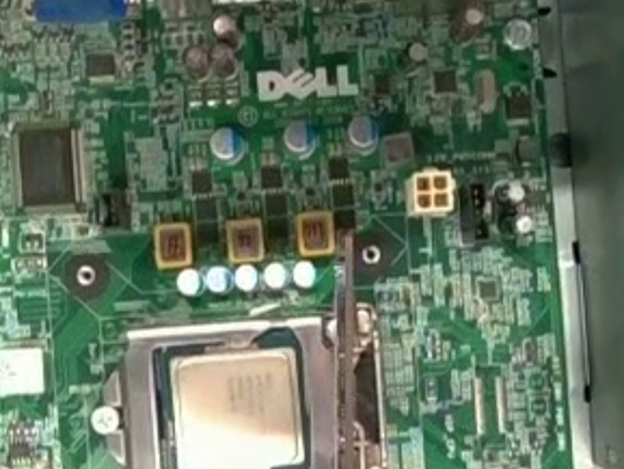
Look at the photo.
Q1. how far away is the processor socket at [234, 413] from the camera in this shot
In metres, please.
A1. 0.217 metres

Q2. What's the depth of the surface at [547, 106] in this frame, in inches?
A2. 9.6 inches

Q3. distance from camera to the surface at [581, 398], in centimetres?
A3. 23.7 centimetres

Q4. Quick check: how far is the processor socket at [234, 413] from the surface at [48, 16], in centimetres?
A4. 11.5 centimetres

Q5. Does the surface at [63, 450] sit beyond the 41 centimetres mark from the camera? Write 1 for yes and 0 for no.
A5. 0

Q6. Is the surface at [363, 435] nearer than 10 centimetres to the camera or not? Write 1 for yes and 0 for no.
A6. 0

